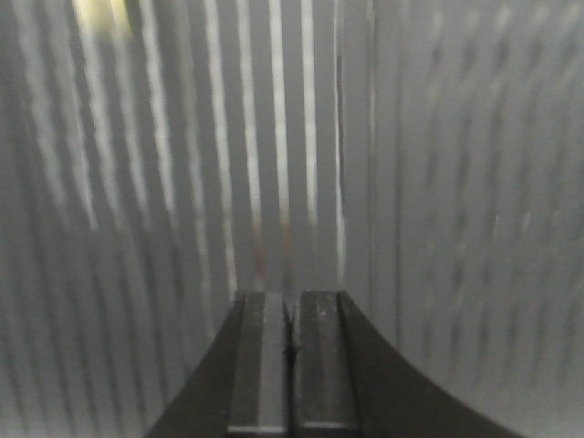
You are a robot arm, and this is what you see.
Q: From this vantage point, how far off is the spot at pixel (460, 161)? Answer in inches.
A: 9.4 in
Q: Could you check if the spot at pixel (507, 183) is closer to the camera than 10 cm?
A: Nope
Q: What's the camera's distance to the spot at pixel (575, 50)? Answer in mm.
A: 223 mm
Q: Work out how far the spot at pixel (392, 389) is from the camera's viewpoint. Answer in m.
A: 0.071 m
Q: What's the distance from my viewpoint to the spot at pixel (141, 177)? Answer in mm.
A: 255 mm
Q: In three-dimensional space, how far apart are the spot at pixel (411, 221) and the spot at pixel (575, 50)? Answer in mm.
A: 115 mm
